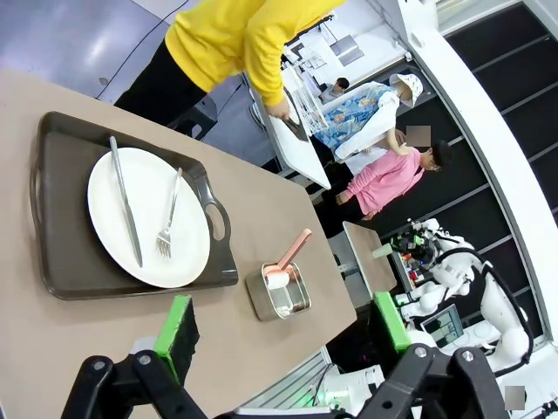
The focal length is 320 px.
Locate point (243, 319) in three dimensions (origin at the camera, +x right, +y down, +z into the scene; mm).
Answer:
(-69, 210, 607)

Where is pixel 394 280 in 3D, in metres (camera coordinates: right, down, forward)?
(1.103, 0.627, 2.828)

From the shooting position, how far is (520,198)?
3538mm

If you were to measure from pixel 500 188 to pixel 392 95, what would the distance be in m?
2.95

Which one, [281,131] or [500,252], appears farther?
[500,252]

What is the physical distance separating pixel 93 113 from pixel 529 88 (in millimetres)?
5460

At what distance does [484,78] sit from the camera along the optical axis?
12.903ft

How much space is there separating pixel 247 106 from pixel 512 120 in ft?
12.70

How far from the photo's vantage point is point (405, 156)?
213.5 cm

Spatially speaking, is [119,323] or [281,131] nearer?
[119,323]

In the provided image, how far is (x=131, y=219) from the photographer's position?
455mm

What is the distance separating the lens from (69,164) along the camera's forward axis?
40.3cm

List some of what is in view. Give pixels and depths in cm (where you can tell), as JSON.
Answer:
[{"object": "tray", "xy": [60, 263], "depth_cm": 33.4}, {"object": "pan", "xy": [279, 292]}]

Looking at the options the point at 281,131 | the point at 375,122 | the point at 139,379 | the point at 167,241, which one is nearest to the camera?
the point at 139,379

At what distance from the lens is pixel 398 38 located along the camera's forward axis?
16.279 ft

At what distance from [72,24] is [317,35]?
14.684 ft

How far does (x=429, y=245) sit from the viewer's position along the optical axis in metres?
1.03

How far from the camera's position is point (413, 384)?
0.08 m
